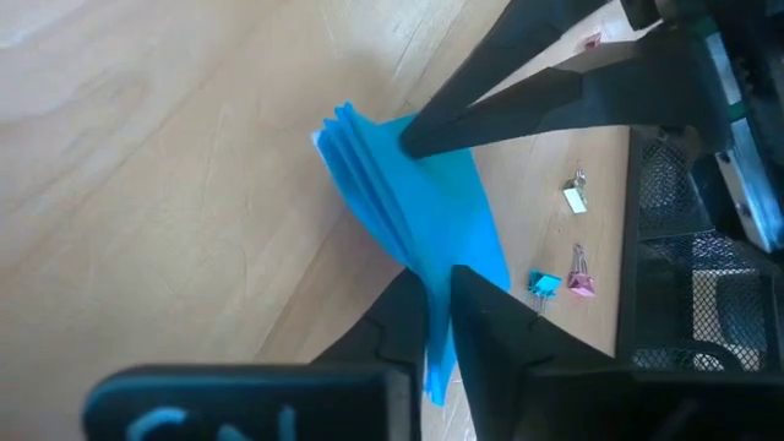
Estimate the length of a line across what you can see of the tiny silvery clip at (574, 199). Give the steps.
Actual size ≈ 1.7 cm
Endpoints: (574, 179), (575, 213)
Apparent size = √((575 − 574)² + (213 − 179)²) = 34 px
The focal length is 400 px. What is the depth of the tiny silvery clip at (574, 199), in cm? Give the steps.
Depth = focal length × actual size / apparent size = 400 × 1.7 / 34 = 20.0 cm
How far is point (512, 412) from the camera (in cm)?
6.2
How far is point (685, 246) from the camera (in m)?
0.27
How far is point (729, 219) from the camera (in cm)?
12.8
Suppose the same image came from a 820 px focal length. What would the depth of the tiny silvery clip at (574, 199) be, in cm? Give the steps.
Depth = focal length × actual size / apparent size = 820 × 1.7 / 34 = 41.0 cm
